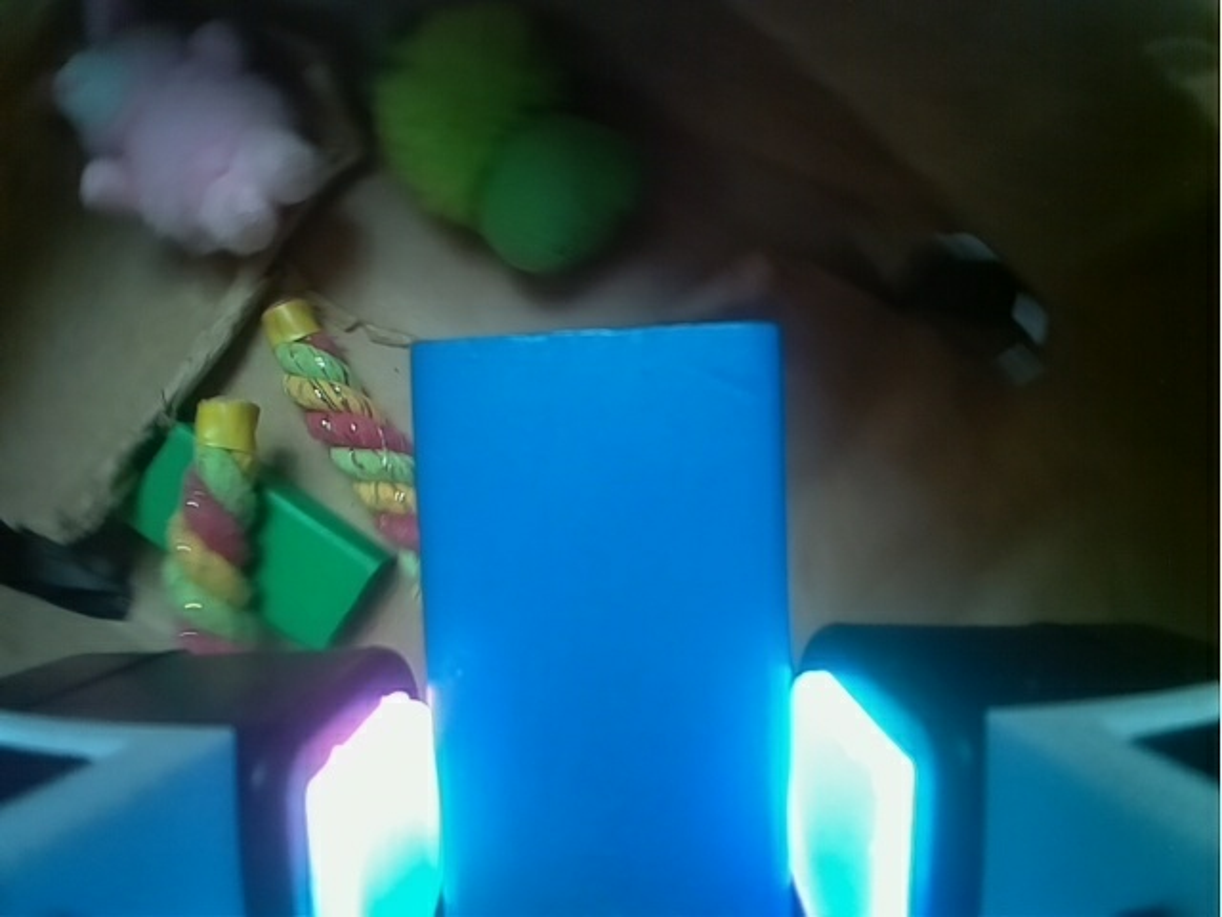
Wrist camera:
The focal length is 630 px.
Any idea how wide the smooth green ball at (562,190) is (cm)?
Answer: 3.3 cm
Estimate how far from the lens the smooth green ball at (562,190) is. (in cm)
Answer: 14.3 cm
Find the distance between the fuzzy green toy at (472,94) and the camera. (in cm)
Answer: 14.2 cm
